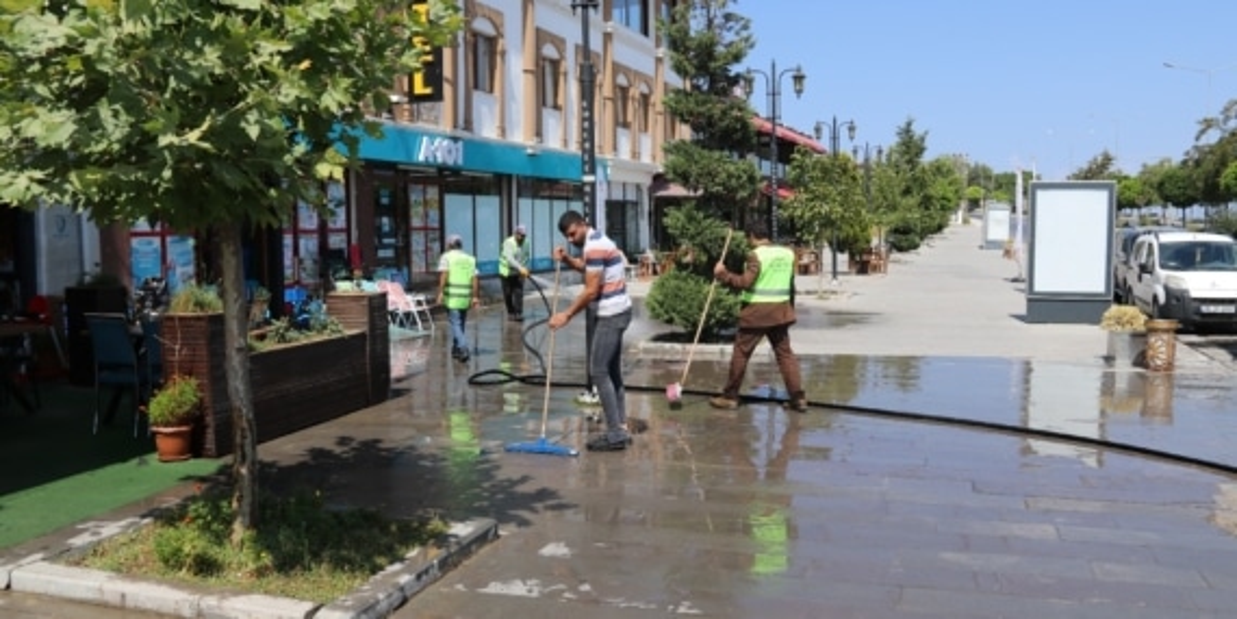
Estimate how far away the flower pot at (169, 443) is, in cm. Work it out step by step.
Edges: (150, 429), (192, 429)
Physical size ≈ 30.5 cm
Size in pixels = 192 − 150 = 42 px
Focal length ≈ 1100 px
Depth = focal length × physical size / size in pixels = 1100 × 30.5 / 42 = 798.8 cm
